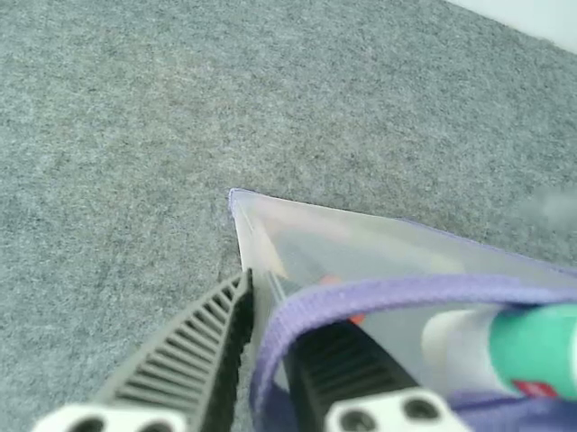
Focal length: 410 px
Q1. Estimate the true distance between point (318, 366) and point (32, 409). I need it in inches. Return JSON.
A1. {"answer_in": 8.5}

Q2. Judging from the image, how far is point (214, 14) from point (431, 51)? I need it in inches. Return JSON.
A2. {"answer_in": 8.0}

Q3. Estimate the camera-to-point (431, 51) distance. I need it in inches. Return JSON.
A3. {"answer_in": 15.3}

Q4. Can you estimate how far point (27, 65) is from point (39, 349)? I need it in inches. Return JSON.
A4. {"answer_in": 8.0}

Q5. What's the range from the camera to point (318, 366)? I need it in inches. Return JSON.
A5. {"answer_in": 3.6}

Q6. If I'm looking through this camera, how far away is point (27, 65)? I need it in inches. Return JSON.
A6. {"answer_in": 11.7}

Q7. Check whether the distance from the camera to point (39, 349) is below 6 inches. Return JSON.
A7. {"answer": false}

